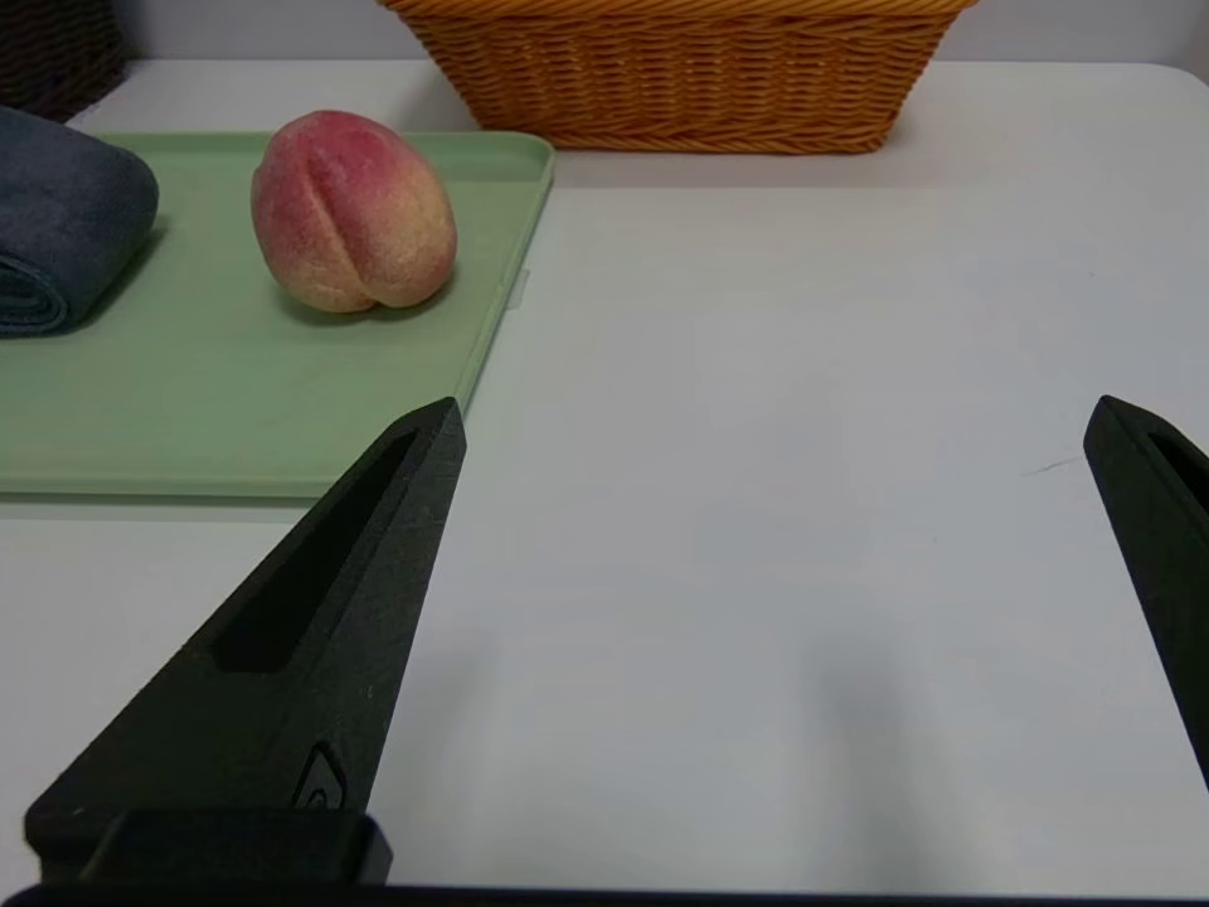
1. Which direction, right or left, would you tug the peach to get it farther from the middle of the image?
A. left B. right
A.
2. If one sentence says the peach is not left of centre and another says the peach is not right of centre, which sentence is wrong, the first or the second?
A. the first B. the second
A.
